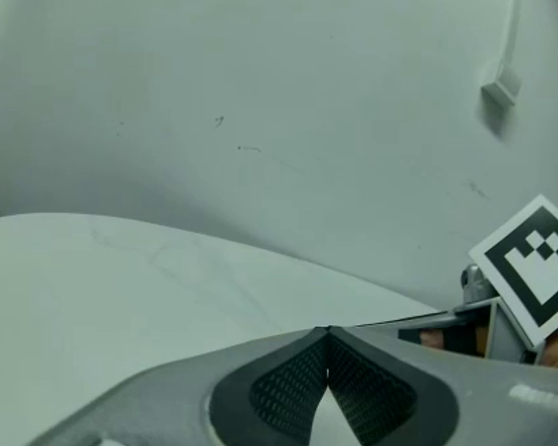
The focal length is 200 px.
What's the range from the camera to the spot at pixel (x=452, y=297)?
Approximately 43 cm.
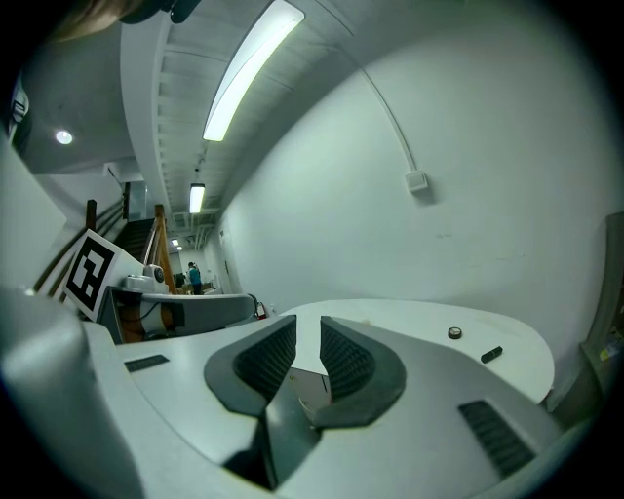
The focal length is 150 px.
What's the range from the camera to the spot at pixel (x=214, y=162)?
Approximately 181 cm.
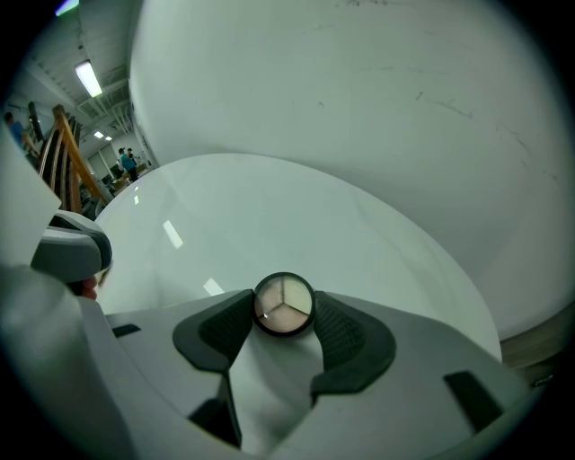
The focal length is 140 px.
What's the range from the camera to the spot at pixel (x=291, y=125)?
Approximately 25 cm.
